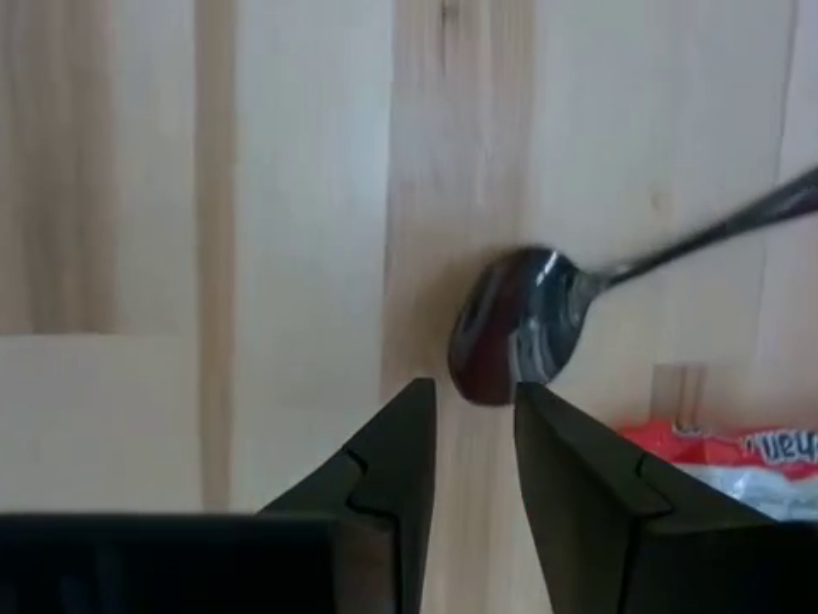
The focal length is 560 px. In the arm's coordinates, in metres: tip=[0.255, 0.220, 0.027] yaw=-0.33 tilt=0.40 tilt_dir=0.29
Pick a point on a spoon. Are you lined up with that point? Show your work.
Spoon: pixel (534, 295)
Spot straight below the gripper: (419, 363)
Offset right in the image ≈ 0.025 m
Offset up in the image ≈ 0.018 m
Image right, in the arm's axes = (cos(yaw), sin(yaw)) = (cos(-0.33), sin(-0.33)) = (0.946, -0.324)
Image up, in the arm's axes = (-sin(yaw), cos(yaw)) = (0.324, 0.946)
Move = offset right * image right + offset up * image up = 0.025 * (0.946, -0.324) + 0.018 * (0.324, 0.946) = (0.029, 0.009) m
Goal = tip + move = (0.255, 0.220) + (0.029, 0.009) = (0.284, 0.229) m
Distance to move = sqrt(0.029^2 + 0.009^2) = 0.030 m
Lined up (within 0.02 m)? 0.030 >= 0.02, so no
